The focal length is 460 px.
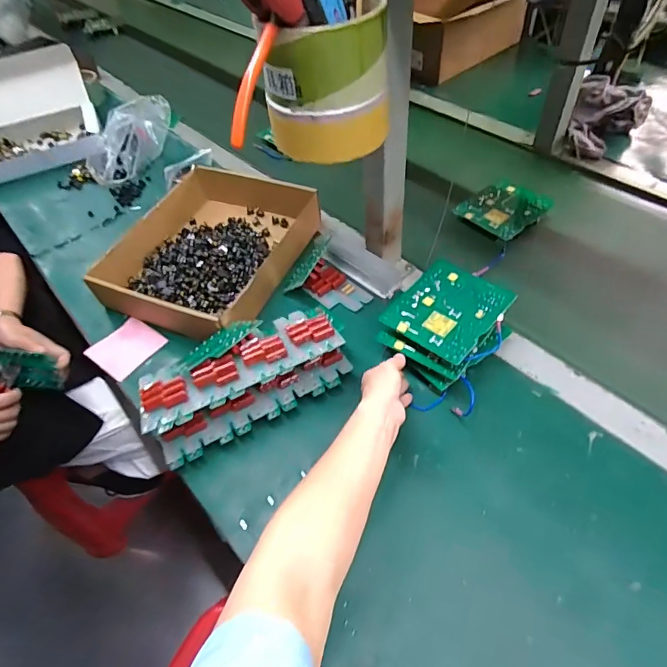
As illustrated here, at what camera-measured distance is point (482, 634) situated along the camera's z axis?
1.370ft

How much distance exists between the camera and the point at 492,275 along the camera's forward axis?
0.698m

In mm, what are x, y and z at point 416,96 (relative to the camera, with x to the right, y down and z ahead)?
(181, -517, 993)

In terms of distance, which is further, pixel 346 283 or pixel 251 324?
pixel 346 283

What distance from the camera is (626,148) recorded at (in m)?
0.879

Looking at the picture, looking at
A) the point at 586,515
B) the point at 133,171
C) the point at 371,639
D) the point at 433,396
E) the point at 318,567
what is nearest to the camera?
the point at 318,567

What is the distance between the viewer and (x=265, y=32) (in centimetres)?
38.5

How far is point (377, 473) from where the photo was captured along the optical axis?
405 mm

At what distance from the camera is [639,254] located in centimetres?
69.2

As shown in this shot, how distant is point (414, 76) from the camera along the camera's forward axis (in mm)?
1093

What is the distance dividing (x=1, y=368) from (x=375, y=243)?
1.878 feet

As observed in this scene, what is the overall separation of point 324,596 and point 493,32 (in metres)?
1.260

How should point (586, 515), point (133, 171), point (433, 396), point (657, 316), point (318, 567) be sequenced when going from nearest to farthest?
point (318, 567) → point (586, 515) → point (433, 396) → point (657, 316) → point (133, 171)

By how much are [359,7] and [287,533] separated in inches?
18.41

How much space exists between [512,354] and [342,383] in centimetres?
22.3

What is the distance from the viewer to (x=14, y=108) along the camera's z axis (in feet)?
3.628

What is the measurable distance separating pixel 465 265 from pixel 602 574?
429 mm

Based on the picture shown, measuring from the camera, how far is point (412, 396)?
1.846ft

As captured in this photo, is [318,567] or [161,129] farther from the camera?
[161,129]

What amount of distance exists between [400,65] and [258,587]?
1.650 ft

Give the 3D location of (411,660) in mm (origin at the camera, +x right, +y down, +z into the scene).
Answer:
(70, 296, 412)

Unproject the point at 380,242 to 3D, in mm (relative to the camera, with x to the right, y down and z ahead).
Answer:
(68, -134, 667)

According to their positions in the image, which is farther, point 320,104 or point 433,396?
point 433,396
